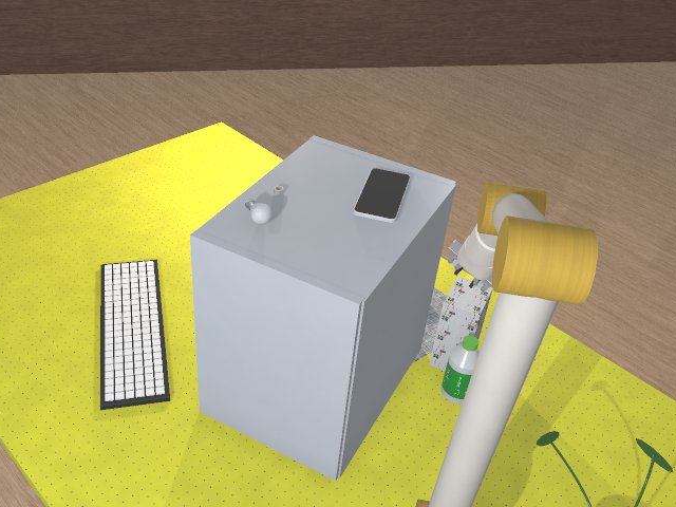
Q1. What's the depth to the box at pixel (458,319)?
A1. Depth: 1.41 meters.

Q2. Tell me how far into the scene the bottle at pixel (459,370) sits, measured from the camera.
A2. Looks like 1.38 meters.

Q3. Which is closer to the camera if you compare the phone at pixel (382,195) and the spot at (131,282)?
A3. The phone at pixel (382,195) is in front.

Q4. Check whether the distance from the camera to the keyboard at pixel (132,336) is below 3.3 meters.
A4. Yep

Q5. Estimate how far from the lens the spot at (277,445) is.
A5. Roughly 1.29 meters from the viewpoint.

Q6. Distance of the spot at (475,326) from camera < 0.6 meters?
A6. Nope

